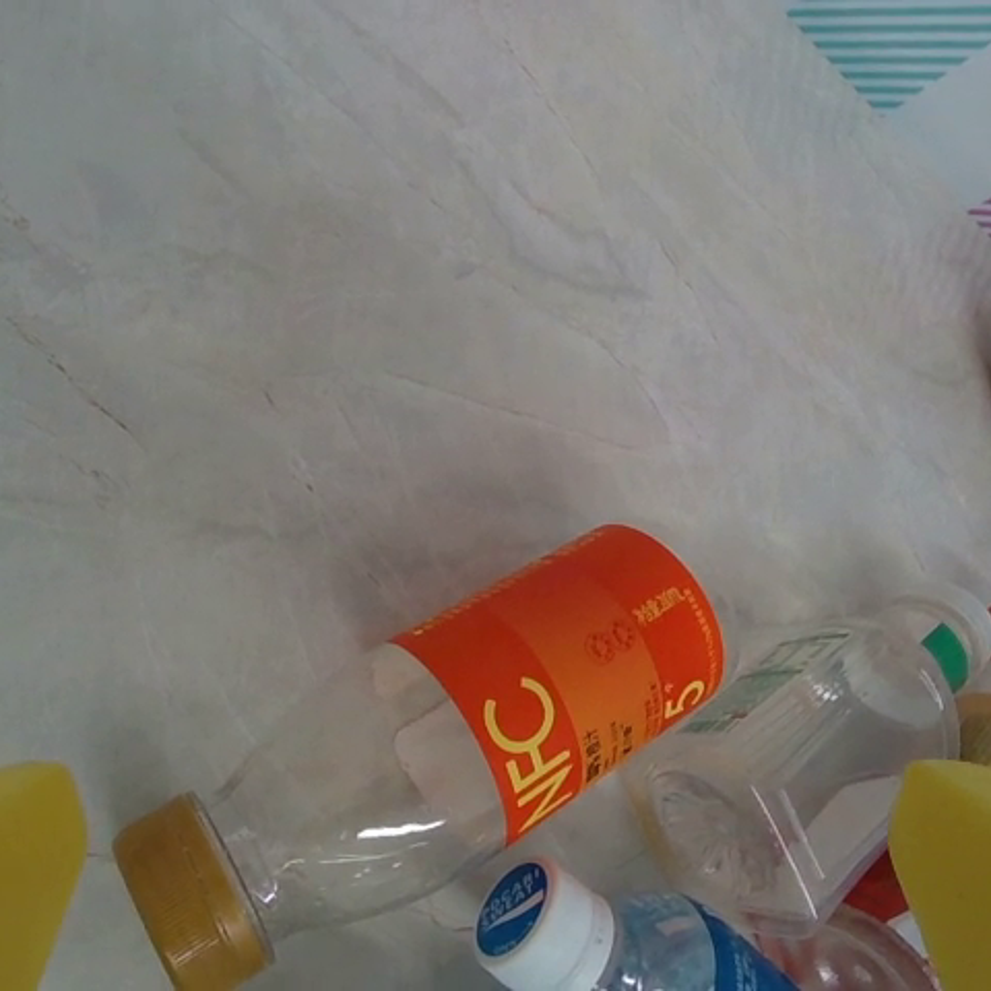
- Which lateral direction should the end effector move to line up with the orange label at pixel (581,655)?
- Right.
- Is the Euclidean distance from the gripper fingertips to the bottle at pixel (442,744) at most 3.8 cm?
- No.
